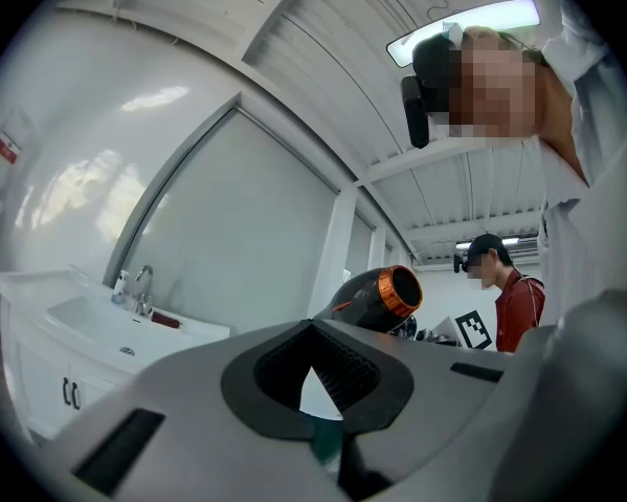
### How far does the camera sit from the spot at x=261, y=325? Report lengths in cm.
It's 119.8 centimetres away.

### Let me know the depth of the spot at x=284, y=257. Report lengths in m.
The spot at x=284, y=257 sits about 1.416 metres away.

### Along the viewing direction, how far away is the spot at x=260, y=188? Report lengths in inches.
Around 50.9 inches.

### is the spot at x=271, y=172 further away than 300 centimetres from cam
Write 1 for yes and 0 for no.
0

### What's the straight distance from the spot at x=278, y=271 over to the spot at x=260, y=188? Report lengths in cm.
Straight line: 76.0 centimetres.

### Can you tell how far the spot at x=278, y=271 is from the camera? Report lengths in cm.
Roughly 136.6 centimetres from the viewpoint.

